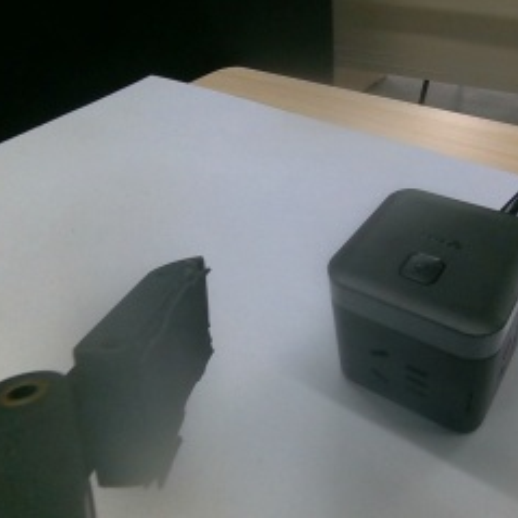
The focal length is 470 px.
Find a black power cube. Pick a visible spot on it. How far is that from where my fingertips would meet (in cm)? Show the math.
Where the fingertips would meet: at (361, 284), depth ≈ 11.2 cm
Black power cube: at (434, 300), depth ≈ 14.0 cm
Forward = object depth − fingertip depth = 14.0 − 11.2 = 2.8 cm
Right of the fingertips ≈ 2.4 cm
Down from the fingertips ≈ 0.6 cm
Total distance = √(forward² + right² + down²) = √(2.8² + 2.4² + 0.6²) = 3.7 cm
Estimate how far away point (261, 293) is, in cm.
23.1
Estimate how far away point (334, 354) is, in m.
0.199
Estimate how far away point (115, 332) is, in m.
0.072
